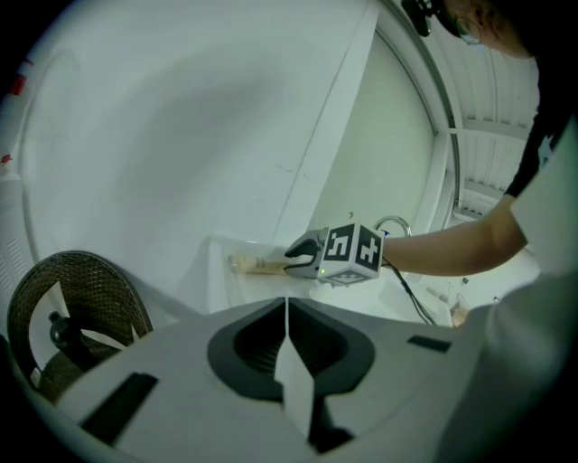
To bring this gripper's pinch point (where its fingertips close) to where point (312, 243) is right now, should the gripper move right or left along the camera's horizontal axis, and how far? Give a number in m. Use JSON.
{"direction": "right", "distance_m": 0.042}

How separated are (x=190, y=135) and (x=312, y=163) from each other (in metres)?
0.295

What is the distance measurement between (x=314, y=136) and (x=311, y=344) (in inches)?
15.90

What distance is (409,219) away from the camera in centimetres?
105.6

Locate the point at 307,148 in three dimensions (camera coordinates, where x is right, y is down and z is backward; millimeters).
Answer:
(49, -213, -316)

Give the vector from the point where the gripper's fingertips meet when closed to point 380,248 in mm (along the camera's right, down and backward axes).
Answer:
(128, -29, -69)

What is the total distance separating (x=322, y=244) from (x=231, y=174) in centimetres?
24.2

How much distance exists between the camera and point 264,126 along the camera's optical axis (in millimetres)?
257

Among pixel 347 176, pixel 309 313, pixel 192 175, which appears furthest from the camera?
pixel 347 176

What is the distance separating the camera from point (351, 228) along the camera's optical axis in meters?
0.174

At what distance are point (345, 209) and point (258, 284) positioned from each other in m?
0.575

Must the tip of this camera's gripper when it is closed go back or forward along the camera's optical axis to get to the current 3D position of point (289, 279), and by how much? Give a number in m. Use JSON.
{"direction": "forward", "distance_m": 0.209}

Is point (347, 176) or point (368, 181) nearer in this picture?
point (347, 176)

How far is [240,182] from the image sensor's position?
285 millimetres

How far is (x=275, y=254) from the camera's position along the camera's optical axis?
337 mm

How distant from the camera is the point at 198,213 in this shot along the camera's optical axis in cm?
27.0

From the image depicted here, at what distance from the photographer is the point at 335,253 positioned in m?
0.185

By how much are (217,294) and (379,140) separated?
974mm

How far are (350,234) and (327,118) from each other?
1.123ft

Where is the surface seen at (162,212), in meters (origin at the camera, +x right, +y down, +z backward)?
(-0.276, -0.041, -0.233)

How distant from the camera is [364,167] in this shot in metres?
0.623

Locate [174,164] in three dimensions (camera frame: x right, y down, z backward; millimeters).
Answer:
(-232, -138, -213)

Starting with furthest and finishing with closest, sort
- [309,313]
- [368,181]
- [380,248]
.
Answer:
[368,181] → [380,248] → [309,313]

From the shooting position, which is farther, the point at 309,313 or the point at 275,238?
the point at 275,238

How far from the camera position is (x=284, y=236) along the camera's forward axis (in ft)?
1.250

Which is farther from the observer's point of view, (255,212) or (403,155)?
(403,155)

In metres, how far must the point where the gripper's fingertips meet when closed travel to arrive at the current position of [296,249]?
0.199
